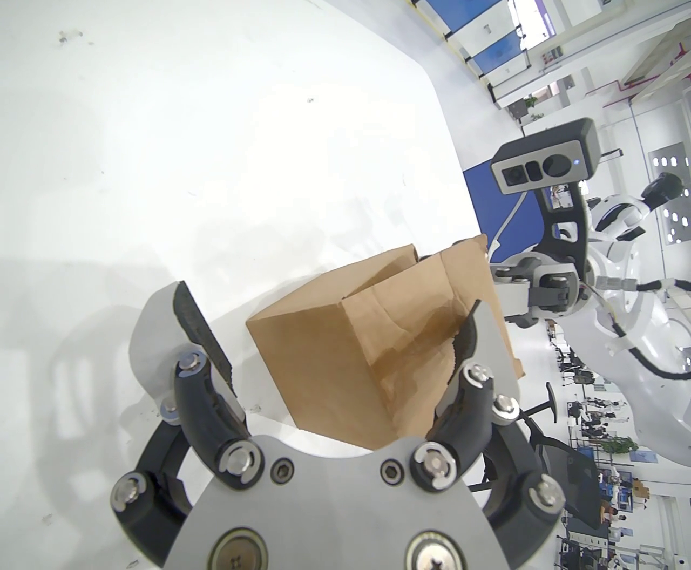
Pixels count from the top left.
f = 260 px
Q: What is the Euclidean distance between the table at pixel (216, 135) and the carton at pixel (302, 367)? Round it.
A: 0.16 meters
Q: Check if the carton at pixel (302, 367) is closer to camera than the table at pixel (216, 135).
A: yes
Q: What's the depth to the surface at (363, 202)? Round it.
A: 0.27 meters
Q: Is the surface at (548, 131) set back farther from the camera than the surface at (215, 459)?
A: yes
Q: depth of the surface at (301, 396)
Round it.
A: 0.15 meters
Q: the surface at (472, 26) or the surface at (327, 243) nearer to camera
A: the surface at (327, 243)
